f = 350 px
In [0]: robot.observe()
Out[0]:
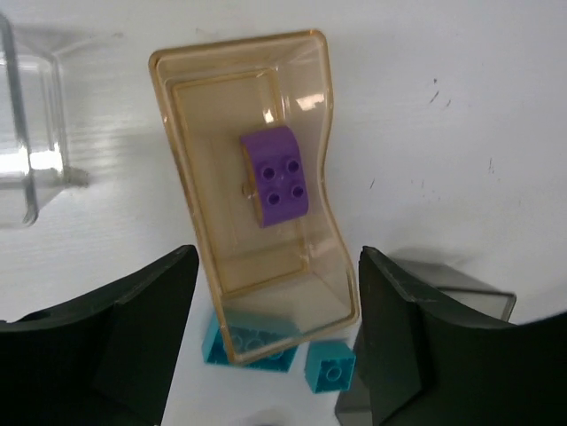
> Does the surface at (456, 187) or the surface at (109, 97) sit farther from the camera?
surface at (456, 187)
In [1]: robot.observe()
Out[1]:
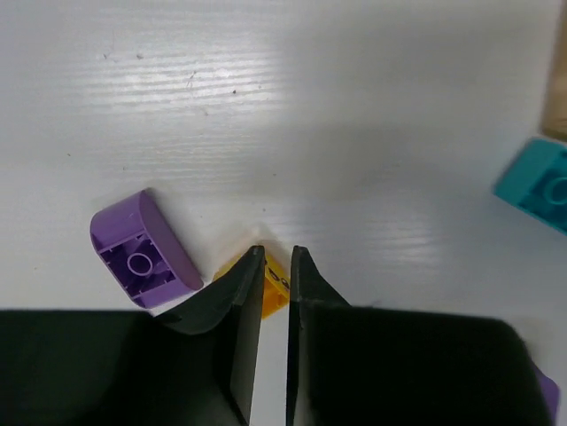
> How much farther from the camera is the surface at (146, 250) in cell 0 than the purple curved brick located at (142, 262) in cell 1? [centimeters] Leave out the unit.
3.8
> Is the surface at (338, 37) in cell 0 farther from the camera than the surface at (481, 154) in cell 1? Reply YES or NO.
YES
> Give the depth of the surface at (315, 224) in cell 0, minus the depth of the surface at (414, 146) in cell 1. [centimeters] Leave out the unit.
8.3
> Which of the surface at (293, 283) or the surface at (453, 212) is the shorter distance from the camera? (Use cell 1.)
surface at (293, 283)
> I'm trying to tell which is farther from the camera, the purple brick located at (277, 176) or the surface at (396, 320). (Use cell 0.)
purple brick located at (277, 176)
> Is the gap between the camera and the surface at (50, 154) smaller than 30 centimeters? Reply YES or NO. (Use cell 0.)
YES
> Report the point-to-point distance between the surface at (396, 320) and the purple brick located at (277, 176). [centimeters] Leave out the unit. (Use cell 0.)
13.1
